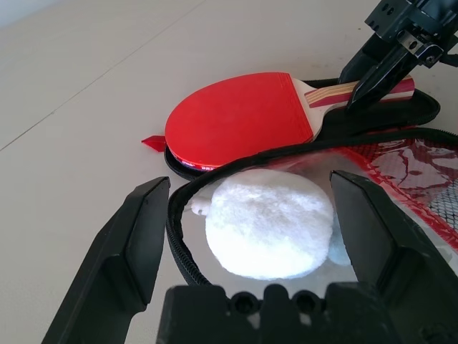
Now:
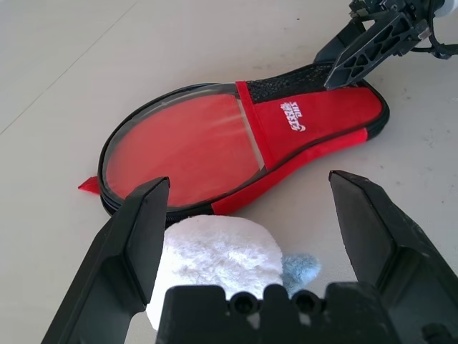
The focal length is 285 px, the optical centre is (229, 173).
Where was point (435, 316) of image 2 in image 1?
on the gripper
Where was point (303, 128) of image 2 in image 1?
moved
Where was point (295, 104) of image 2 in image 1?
moved
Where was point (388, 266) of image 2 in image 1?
on the gripper
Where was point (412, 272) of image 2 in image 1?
on the gripper
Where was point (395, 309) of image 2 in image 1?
on the gripper
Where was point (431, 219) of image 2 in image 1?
out of view
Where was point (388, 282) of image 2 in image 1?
on the gripper
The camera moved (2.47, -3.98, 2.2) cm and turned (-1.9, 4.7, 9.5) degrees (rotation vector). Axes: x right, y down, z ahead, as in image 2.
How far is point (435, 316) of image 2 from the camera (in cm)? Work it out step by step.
In image 1: it moves with the camera, so can't triangulate
Depth by eye ~ 6.8 cm
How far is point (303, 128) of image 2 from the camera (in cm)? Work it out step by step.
In image 1: it moved, so can't triangulate
Depth by eye ~ 28.1 cm
